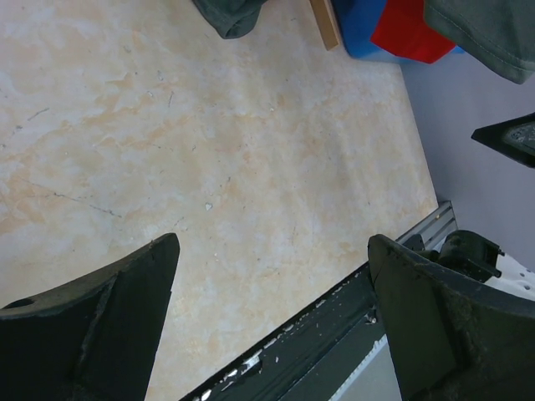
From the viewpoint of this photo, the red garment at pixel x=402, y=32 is 12.5 inches away.
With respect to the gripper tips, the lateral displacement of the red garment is 4.9 inches to the right.
